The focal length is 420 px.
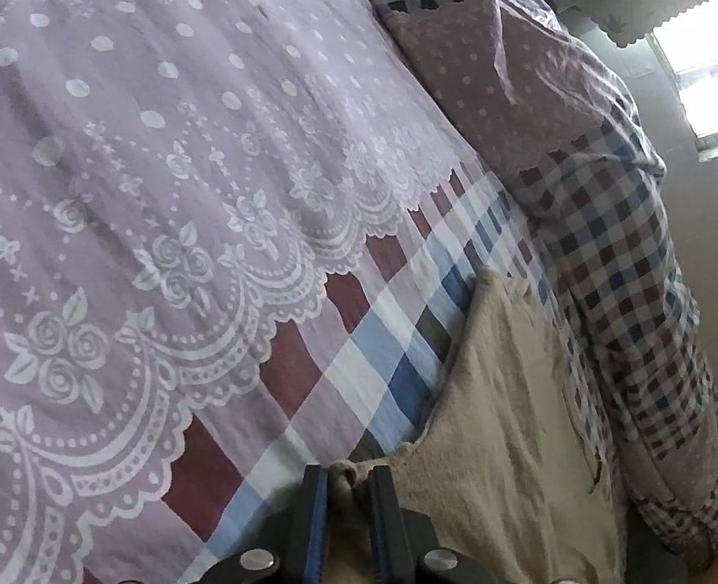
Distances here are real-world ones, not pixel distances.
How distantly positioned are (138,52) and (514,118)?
0.425m

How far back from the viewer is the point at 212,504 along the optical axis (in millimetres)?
88

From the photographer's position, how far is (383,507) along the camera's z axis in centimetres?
8.9

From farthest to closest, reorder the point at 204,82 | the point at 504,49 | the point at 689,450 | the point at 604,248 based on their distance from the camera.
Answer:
1. the point at 689,450
2. the point at 604,248
3. the point at 504,49
4. the point at 204,82

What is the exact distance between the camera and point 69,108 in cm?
9.4

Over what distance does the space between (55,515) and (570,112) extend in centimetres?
56.8

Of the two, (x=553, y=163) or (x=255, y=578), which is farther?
(x=553, y=163)

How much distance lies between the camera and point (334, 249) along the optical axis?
17.0cm

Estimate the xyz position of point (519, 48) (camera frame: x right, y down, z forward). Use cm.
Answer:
(19.5, -30.9, 42.8)

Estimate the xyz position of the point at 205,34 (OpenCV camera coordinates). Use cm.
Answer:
(-6.6, -12.1, 15.5)

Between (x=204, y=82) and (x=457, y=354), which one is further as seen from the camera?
(x=457, y=354)

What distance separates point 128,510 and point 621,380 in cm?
72.2

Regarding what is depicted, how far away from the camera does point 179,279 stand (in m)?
0.107

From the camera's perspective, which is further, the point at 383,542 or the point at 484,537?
the point at 484,537

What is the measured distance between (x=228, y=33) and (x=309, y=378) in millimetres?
165

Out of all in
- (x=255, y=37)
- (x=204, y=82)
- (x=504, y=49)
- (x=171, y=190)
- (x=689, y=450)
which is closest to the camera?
(x=171, y=190)

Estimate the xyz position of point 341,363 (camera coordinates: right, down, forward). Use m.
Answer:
(-0.006, 0.025, 0.148)

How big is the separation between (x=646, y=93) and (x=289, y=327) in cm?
111.1

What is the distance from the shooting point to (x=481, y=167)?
0.410 m

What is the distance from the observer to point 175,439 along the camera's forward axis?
0.088 meters

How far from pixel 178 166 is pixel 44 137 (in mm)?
45

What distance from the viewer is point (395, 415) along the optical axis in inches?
6.26

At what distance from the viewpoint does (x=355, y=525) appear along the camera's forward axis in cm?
10.9
